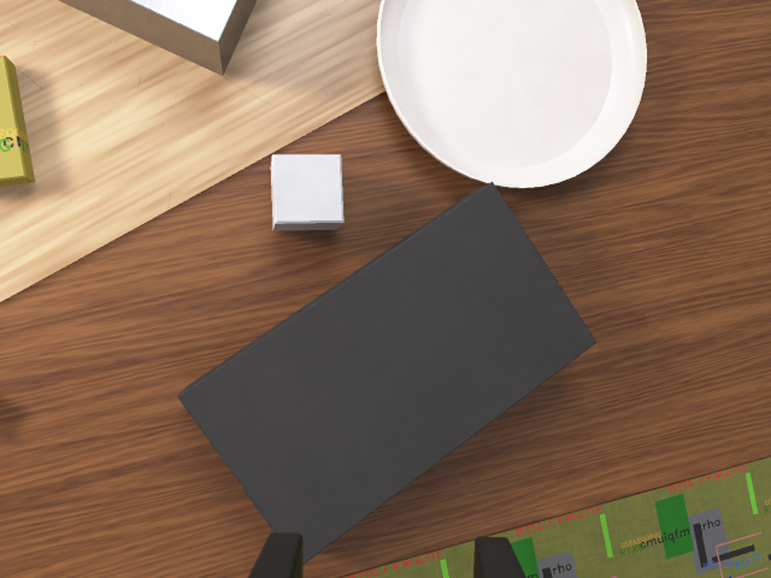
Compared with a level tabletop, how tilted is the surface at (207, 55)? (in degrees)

90

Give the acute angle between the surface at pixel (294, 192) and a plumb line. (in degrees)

90

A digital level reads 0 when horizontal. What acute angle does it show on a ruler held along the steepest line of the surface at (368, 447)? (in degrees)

0

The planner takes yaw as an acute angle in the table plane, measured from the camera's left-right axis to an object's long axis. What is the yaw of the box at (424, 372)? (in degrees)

35

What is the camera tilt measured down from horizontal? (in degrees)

79

